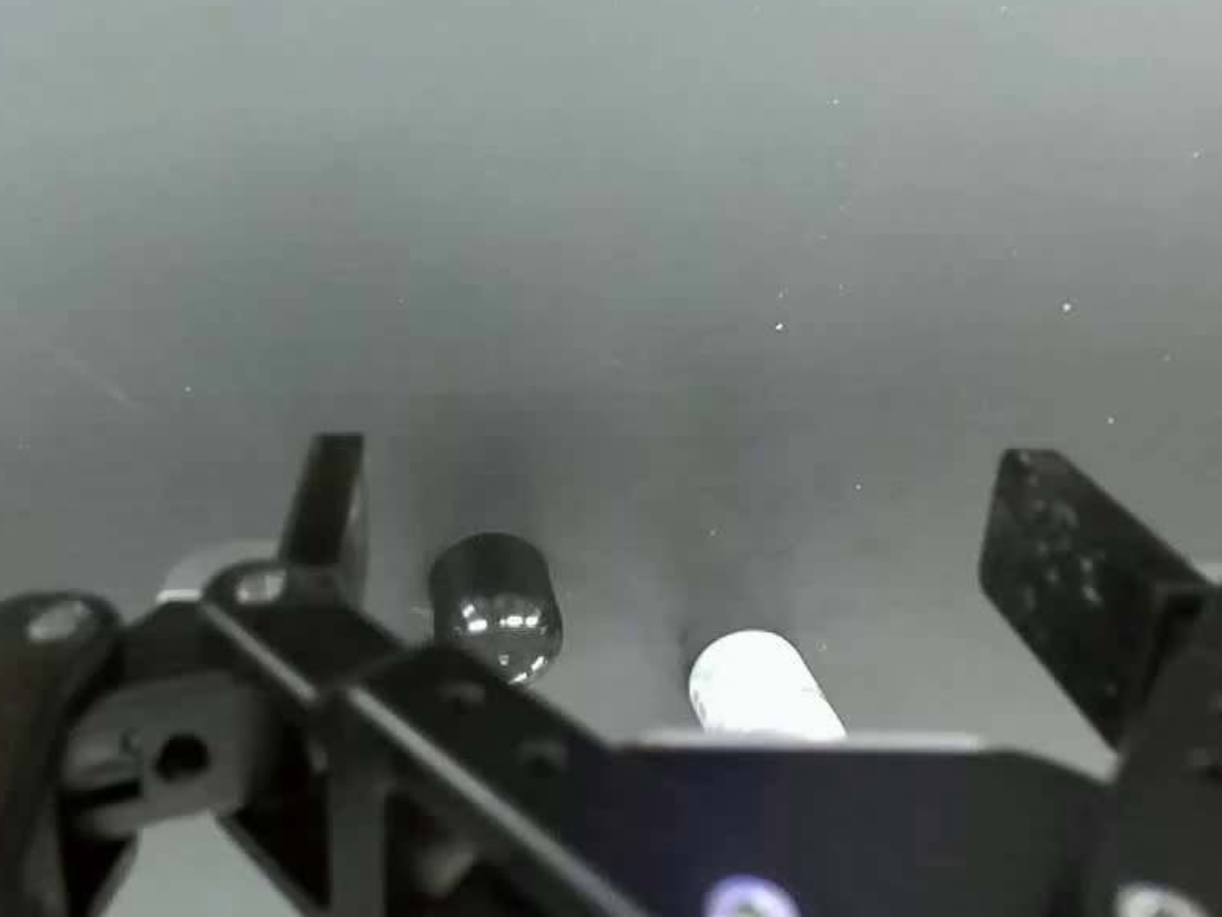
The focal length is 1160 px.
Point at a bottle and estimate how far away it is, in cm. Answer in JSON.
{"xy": [759, 683], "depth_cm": 48.6}
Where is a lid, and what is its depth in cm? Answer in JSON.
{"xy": [495, 609], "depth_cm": 45.8}
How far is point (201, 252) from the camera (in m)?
0.440
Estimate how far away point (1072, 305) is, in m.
0.481
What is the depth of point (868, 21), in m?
0.433
